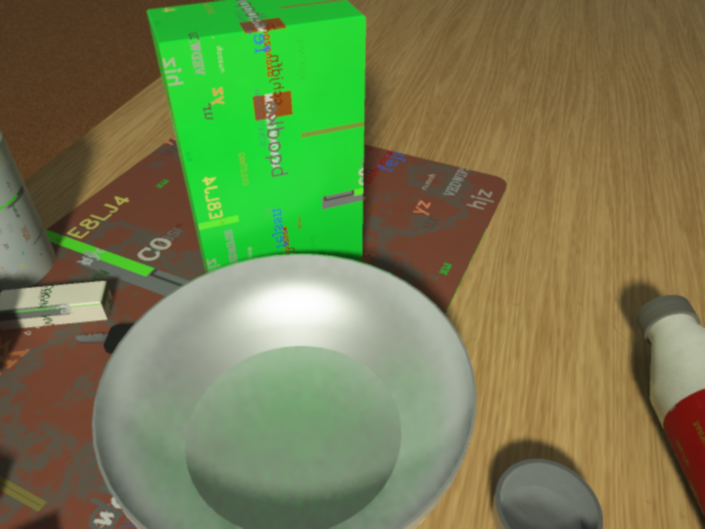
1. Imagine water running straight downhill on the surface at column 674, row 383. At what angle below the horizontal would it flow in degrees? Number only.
62
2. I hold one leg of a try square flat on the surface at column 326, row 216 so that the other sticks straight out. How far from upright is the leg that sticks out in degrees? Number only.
90
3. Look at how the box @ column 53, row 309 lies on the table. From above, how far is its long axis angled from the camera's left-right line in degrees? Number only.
8
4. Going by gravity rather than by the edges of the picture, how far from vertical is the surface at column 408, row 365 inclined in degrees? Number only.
51
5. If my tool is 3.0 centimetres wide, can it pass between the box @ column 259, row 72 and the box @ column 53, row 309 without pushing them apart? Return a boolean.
true
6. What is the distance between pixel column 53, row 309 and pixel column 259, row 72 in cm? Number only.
19.7
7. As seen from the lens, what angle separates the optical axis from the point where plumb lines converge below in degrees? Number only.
48
